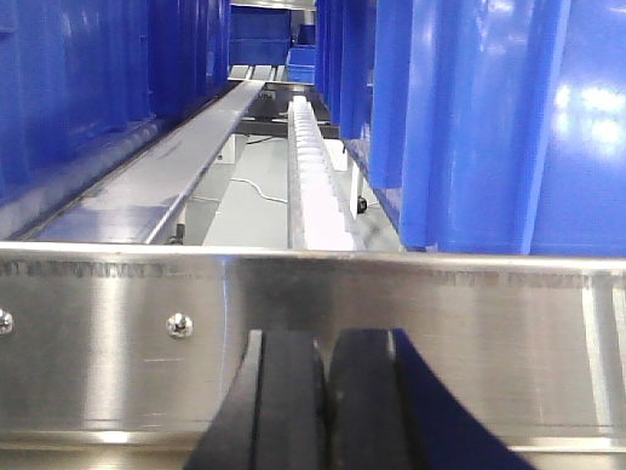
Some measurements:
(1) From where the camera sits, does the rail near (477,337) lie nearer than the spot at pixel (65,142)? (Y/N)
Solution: Y.
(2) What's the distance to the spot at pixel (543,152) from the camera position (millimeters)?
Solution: Roughly 219 millimeters.
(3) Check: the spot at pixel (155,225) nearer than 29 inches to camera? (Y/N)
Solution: Y.
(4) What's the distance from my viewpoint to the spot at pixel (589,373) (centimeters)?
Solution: Roughly 21.9 centimeters.
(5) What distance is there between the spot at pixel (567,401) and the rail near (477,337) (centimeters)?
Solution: Roughly 4.1 centimeters.
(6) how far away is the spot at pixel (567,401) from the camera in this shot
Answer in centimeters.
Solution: Roughly 22.1 centimeters.
